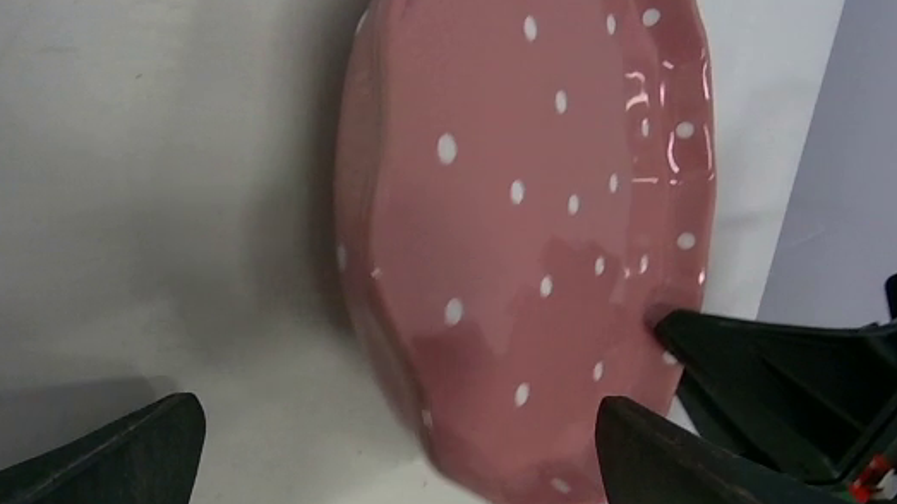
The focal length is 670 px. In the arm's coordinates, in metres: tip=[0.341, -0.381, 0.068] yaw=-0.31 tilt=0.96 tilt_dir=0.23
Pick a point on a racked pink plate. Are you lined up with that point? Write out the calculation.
Racked pink plate: at (527, 182)
Spot straight below the gripper: (281, 354)
Gap right in the picture ≈ 0.083 m
Gap up in the picture ≈ 0.033 m
Picture right, in the arm's axes = (cos(yaw), sin(yaw)) = (cos(-0.31), sin(-0.31)) = (0.952, -0.305)
Picture up, in the arm's axes = (-sin(yaw), cos(yaw)) = (0.305, 0.952)
Move = gap right * picture right + gap up * picture up = 0.083 * (0.952, -0.305) + 0.033 * (0.305, 0.952) = (0.089, 0.006) m
Goal = tip + move = (0.341, -0.381) + (0.089, 0.006) = (0.430, -0.375) m
Length of the move = sqrt(0.089^2 + 0.006^2) = 0.089 m
Lined up (within 0.02 m)? 0.089 >= 0.02, so no
